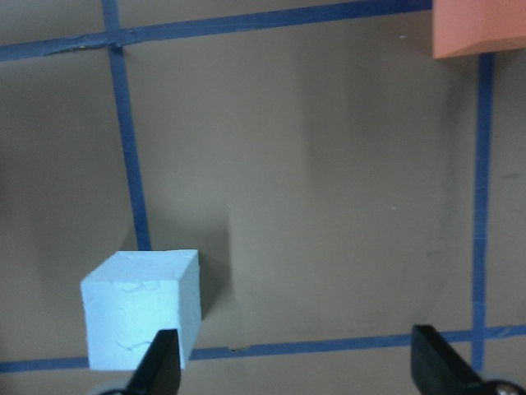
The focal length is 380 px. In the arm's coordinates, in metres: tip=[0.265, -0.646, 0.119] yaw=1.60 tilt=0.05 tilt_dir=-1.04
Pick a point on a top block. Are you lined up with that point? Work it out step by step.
Top block: at (141, 292)
Going straight down, the gripper lands at: (288, 255)
Gap right in the image ≈ -0.087 m
Gap up in the image ≈ -0.004 m
Image right, in the arm's axes = (cos(yaw), sin(yaw)) = (cos(1.60), sin(1.60)) = (-0.029, 1.000)
Image up, in the arm's axes = (-sin(yaw), cos(yaw)) = (-1.000, -0.029)
Move = gap right · image right + gap up · image up = -0.087 · (-0.029, 1.000) + (-0.004) · (-1.000, -0.029) = (0.007, -0.087) m
Goal = tip + move = (0.265, -0.646) + (0.007, -0.087) = (0.272, -0.733) m
Distance to move = √(0.007² + (-0.087)²) = 0.087 m
Lined up (within 0.02 m)? 0.087 ≥ 0.02, so no
